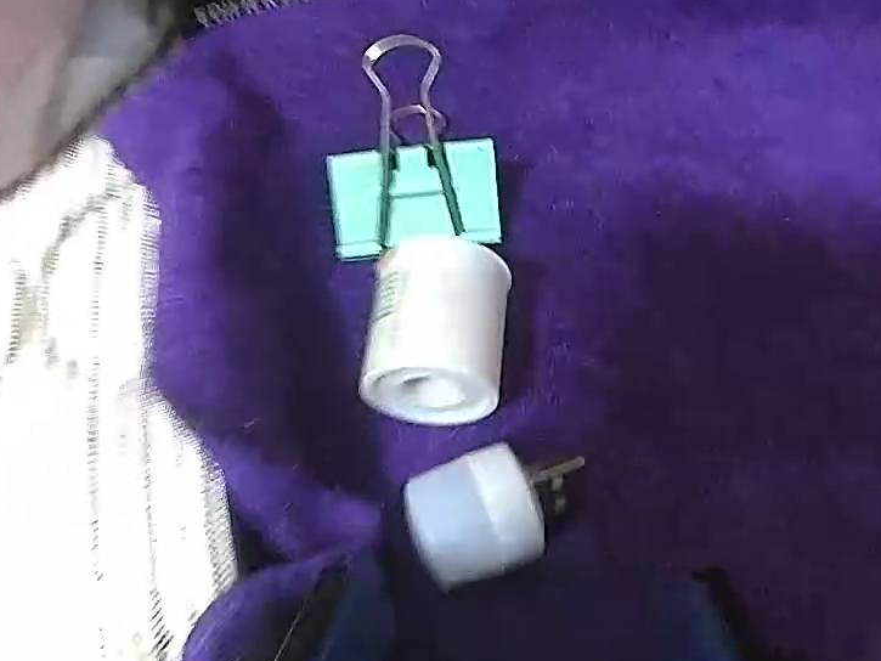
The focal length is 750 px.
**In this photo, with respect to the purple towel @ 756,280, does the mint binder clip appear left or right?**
Left.

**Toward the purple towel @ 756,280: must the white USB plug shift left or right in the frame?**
Right.

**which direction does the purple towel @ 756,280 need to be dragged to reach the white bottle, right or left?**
Left.

